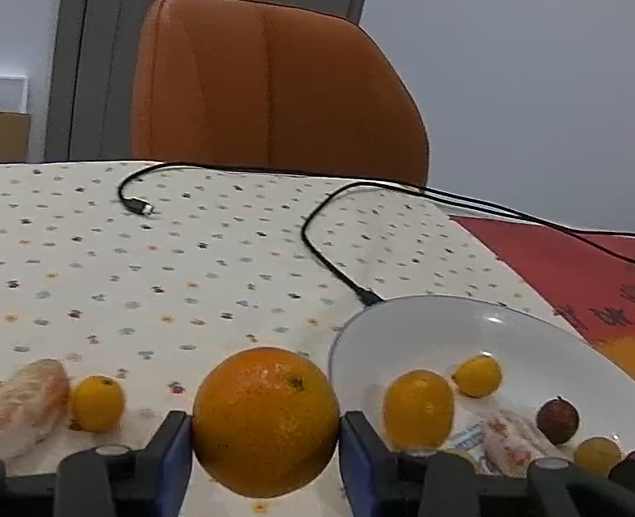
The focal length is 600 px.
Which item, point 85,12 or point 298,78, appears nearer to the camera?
point 298,78

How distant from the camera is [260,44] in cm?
72.2

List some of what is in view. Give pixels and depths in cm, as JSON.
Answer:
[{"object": "white plate", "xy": [484, 321], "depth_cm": 35.7}, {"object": "big orange", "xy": [266, 420], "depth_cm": 13.8}]

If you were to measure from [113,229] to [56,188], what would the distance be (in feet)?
0.275

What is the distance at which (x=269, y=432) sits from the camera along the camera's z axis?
0.449ft

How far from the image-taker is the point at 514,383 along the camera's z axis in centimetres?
34.3

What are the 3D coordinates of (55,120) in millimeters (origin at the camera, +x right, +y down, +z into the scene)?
(-726, -392, 1538)

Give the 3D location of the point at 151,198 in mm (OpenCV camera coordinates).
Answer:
(-133, -49, 471)

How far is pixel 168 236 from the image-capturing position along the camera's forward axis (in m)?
0.419

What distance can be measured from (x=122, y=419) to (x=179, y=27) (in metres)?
0.474

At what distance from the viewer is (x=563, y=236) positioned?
0.661m

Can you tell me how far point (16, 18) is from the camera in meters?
1.375

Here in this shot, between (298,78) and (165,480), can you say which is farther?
(298,78)

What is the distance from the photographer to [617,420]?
0.312 m

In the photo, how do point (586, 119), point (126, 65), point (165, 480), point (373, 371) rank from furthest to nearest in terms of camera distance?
point (126, 65) → point (586, 119) → point (373, 371) → point (165, 480)

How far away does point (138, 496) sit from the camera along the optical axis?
95mm

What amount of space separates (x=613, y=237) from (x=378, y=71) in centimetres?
38.9

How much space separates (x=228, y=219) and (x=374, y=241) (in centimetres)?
12.2
